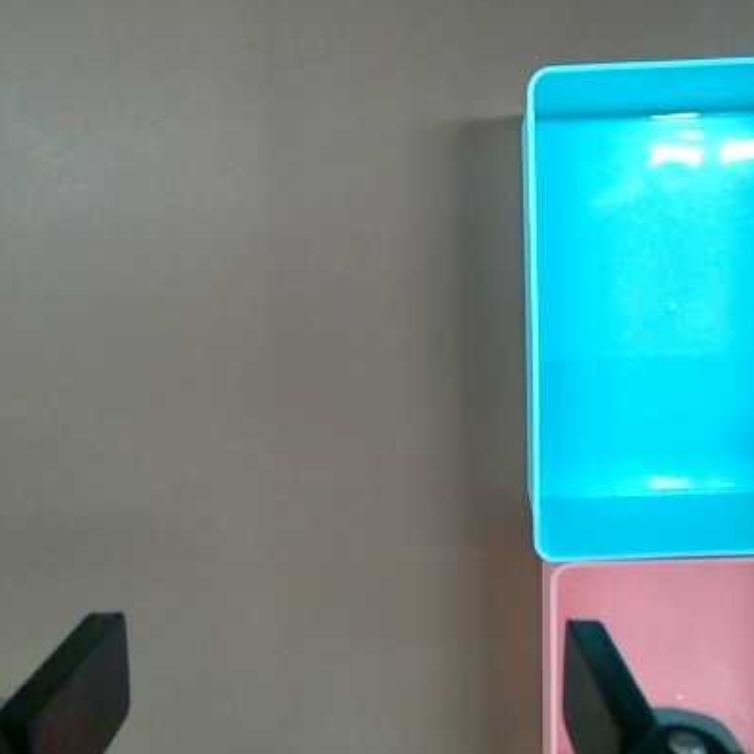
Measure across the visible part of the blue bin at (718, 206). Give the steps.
Real size: about 31.7 cm
Opposite edges: (722, 61), (730, 555)
Size in pixels = sqrt((730 - 722)^2 + (555 - 61)^2) = 494 px
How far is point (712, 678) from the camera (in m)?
0.60
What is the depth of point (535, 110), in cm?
53.2
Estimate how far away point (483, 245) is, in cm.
56.7
